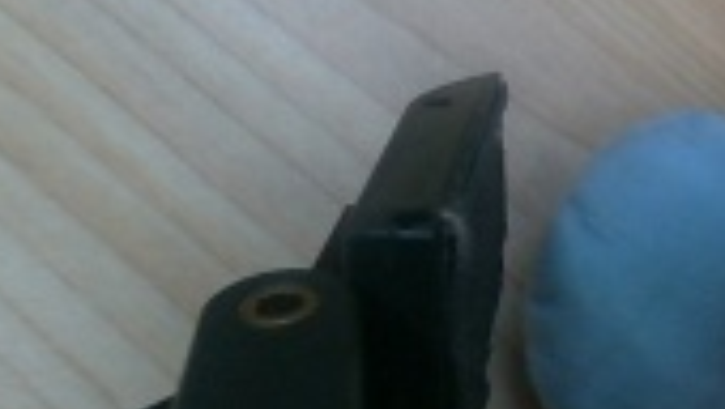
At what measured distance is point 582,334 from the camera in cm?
10.2

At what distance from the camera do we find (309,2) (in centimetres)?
13.1

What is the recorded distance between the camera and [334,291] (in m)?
0.073

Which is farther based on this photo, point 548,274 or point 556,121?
point 556,121

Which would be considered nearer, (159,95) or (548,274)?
(548,274)

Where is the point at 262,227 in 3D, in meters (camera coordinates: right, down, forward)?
(-0.012, 0.003, 0.122)

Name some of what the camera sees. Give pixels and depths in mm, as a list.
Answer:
- small blue ball (663, 287): 101 mm

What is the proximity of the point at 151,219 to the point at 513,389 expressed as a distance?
0.049 m

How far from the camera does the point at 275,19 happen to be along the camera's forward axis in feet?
0.427

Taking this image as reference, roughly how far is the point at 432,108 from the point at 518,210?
0.038 metres

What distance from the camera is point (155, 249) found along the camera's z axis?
0.397 ft

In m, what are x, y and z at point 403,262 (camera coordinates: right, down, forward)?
(0.003, 0.004, 0.073)

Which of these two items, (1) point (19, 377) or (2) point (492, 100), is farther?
(1) point (19, 377)

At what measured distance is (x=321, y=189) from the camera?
12.4 cm

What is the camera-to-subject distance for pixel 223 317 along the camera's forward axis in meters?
0.072

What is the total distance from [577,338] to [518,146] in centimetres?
3.4

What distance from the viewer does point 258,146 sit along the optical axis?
0.125 meters
